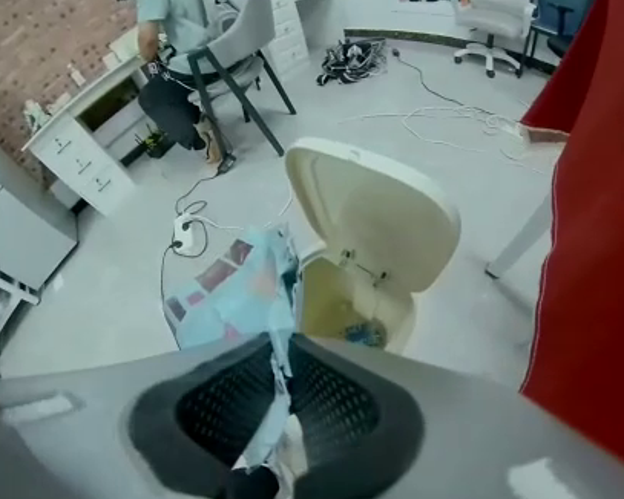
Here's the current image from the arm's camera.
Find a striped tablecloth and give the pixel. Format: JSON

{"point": null}

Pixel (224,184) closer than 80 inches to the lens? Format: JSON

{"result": true}

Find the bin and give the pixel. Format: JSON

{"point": [399, 328]}

